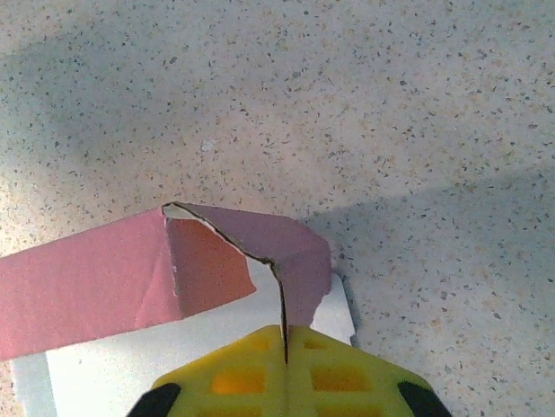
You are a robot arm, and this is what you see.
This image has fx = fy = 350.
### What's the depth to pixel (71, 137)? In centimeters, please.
Maybe 25.2cm.

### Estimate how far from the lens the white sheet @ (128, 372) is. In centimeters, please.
I'd estimate 23.1cm.

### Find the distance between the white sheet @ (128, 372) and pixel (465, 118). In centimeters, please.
My estimate is 26.0cm.

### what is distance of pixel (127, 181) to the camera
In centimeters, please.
That's 23.9cm.

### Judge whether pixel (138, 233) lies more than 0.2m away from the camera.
No

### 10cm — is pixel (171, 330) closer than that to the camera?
No

